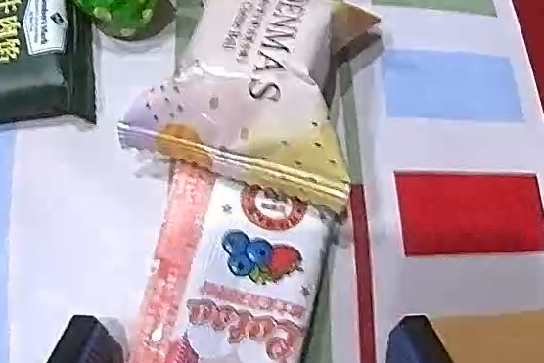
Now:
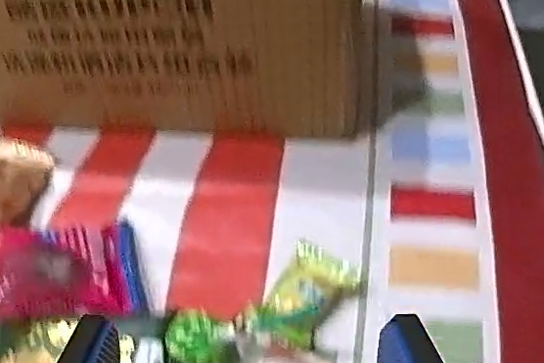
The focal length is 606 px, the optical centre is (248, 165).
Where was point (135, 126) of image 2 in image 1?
out of view
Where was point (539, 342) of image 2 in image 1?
out of view
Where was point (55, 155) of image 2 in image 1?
out of view
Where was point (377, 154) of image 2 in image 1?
out of view
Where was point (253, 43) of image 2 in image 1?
out of view
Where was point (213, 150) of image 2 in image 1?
out of view
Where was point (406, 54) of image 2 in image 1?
out of view
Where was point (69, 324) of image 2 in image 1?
out of view
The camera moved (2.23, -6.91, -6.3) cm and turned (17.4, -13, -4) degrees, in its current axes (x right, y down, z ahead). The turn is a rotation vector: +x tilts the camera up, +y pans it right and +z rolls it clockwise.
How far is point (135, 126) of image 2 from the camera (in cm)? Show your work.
Same point in image 1: out of view, so can't triangulate
Estimated depth ~ 32.3 cm
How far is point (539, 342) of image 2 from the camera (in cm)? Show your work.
Same point in image 1: out of view, so can't triangulate
Estimated depth ~ 22.1 cm
